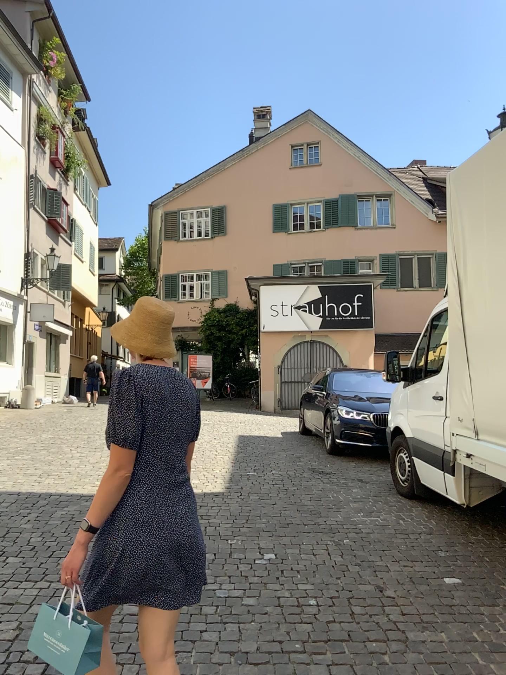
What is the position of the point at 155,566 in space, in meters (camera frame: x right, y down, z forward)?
(-0.33, 0.77, 1.89)

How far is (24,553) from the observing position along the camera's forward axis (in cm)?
397

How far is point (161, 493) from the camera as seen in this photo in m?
1.93

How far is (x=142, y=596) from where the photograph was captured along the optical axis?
6.36 ft

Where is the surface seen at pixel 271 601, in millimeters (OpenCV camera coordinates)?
(110, 1672, 3545)

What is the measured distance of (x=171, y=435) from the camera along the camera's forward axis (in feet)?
6.53

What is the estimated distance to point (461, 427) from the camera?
4.51 m

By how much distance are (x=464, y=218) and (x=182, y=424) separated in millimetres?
3306

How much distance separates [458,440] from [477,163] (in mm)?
2183

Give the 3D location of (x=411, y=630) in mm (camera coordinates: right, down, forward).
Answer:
(900, 1687, 3225)

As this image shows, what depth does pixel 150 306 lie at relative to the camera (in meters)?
2.04

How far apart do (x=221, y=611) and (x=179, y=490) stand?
176 centimetres

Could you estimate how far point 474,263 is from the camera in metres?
4.39

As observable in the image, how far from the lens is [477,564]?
4207mm

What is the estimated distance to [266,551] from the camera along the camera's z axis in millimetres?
4363

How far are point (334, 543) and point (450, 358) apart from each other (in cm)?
178

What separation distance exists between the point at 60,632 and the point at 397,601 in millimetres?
2470
